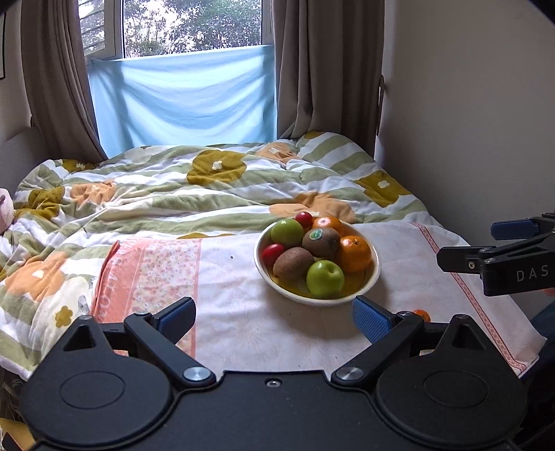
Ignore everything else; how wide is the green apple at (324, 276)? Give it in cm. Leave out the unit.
5.1
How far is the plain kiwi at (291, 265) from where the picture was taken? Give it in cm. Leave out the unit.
36.2
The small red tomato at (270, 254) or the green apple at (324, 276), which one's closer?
green apple
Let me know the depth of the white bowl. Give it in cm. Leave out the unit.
36.4
